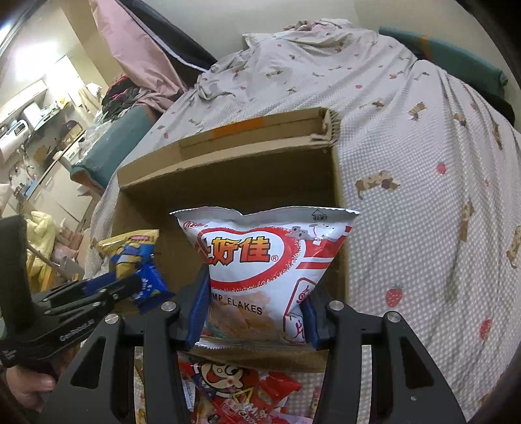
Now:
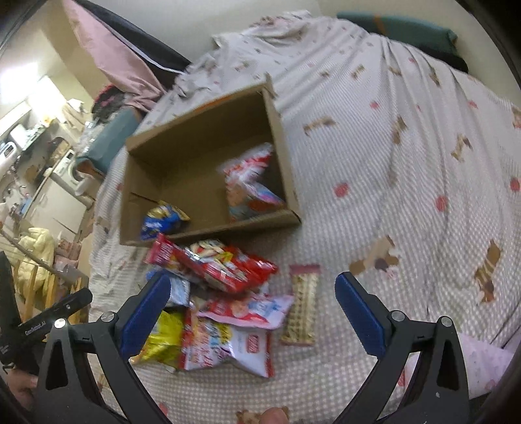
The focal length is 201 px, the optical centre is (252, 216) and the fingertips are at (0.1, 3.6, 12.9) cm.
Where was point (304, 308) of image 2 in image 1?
out of view
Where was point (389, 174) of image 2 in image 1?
[449, 284]
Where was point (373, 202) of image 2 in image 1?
[425, 322]
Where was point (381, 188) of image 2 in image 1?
[437, 303]
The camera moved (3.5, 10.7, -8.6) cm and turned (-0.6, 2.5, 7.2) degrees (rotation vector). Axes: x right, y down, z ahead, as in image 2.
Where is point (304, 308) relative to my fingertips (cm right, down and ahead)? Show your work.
Same point in image 1: out of view, so can't triangulate
Estimated depth ≈ 20.1 cm
Right of the camera ≈ 5.7 cm
Down from the camera ≈ 10.1 cm
Offset = (right, down, depth) - fingertips = (5.7, 10.1, 20.1) - (0.1, 3.6, 12.9) = (5.6, 6.5, 7.2) cm
Would the fingertips close on that exact spot? no
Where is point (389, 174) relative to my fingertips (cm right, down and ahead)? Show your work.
Same point in image 1: (449, 284)
Lens distortion: too large to triangulate
Estimated depth ≈ 23.4 cm
Right of the camera ≈ 19.7 cm
Down from the camera ≈ -6.1 cm
Offset = (right, down, depth) - fingertips = (19.7, -6.1, 23.4) - (0.1, 3.6, 12.9) = (19.6, -9.7, 10.5) cm
Would the fingertips close on that exact spot? no
